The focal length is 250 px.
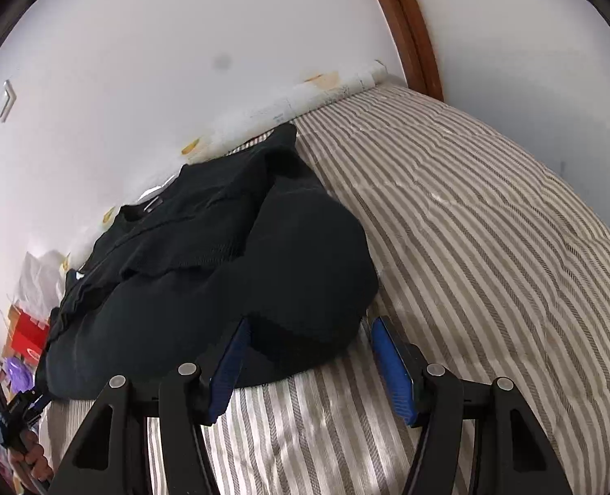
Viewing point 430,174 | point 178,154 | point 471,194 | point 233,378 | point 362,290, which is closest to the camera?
point 233,378

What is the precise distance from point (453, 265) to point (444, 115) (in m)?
0.206

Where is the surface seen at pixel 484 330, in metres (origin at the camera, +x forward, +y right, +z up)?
(0.092, 0.086, -0.039)

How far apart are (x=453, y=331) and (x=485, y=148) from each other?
0.170 m

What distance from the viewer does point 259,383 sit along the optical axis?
0.116 meters

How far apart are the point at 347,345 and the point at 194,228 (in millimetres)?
127

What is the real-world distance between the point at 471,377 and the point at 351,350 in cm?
6.1

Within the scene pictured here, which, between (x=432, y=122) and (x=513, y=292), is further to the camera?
(x=432, y=122)

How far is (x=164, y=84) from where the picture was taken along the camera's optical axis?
0.323 meters

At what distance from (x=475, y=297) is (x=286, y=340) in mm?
96

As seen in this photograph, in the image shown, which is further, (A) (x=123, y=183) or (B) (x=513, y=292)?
(A) (x=123, y=183)

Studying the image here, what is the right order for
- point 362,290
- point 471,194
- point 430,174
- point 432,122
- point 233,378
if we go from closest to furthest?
point 233,378
point 362,290
point 471,194
point 430,174
point 432,122

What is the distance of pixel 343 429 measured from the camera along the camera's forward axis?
0.291 feet

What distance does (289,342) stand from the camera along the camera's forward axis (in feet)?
0.353

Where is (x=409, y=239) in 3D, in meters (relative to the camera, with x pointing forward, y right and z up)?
(0.145, 0.064, 0.005)

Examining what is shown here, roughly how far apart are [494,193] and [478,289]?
8.1 centimetres

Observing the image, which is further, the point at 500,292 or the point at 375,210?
the point at 375,210

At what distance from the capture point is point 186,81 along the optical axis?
33.2 centimetres

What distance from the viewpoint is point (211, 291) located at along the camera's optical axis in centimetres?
12.4

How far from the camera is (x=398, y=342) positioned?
0.089 metres

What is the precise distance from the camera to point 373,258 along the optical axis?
0.147m

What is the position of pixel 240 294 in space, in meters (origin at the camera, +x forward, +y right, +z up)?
(0.119, -0.032, -0.023)

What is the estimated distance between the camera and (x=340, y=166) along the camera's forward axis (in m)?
0.225
